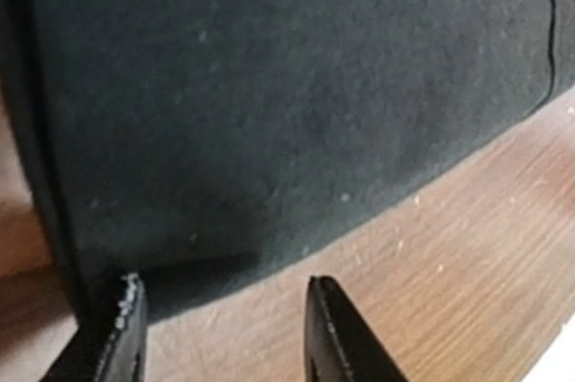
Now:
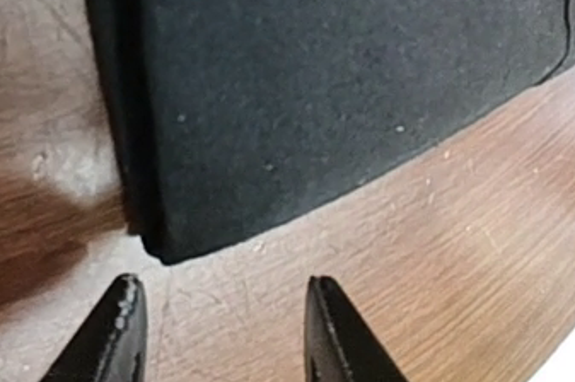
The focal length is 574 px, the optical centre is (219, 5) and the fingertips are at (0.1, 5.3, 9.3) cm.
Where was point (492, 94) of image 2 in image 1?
[460, 149]
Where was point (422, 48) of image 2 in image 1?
[374, 113]
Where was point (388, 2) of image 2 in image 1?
[335, 66]
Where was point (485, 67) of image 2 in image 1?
[451, 125]
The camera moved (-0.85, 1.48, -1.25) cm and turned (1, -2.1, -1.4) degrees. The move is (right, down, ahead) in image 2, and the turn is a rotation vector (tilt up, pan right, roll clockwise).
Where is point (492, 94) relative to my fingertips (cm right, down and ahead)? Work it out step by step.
Same point in image 1: (460, 149)
Lens distortion: noticeable, but triangulation still works here
Without the rotation = (460, 149) rotated by (-1, 2.1, 1.4) degrees = (483, 168)
Shift in y = 168 - 94 = 74 px
Pixels from centre = 168 - 5 = 163 px
Depth = (focal length · move down - pixels from centre · move ahead) / shift = (574 · 1.48 - 163 · (-1.25)) / 74 = (849.52 - (-203.75)) / 74 = 1053.27 / 74 = 14.2 cm
Right of the camera ≈ 7.4 cm
Down from the camera ≈ 2.4 cm
From the fingertips = (right, down, depth) - fingertips = (7.4, 2.4, 14.2) - (0.1, 5.3, 9.3) = (7.3, -2.9, 4.9) cm
If I closed now, would that point be between the fingertips? no
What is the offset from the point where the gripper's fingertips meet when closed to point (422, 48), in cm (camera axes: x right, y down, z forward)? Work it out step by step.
Same point in image 1: (374, 113)
Lens distortion: small
Without the rotation = (374, 113) rotated by (-1, 2.1, 1.4) degrees = (395, 129)
Shift in y = 129 - 48 = 81 px
Pixels from centre = 129 - 5 = 124 px
Depth = (focal length · move down - pixels from centre · move ahead) / shift = (574 · 1.48 - 124 · (-1.25)) / 81 = (849.52 - (-155)) / 81 = 1004.52 / 81 = 12.4 cm
Right of the camera ≈ 4.6 cm
Down from the camera ≈ 1.0 cm
From the fingertips = (right, down, depth) - fingertips = (4.6, 1.0, 12.4) - (0.1, 5.3, 9.3) = (4.5, -4.3, 3.1) cm
If I closed now, would that point be between the fingertips? no
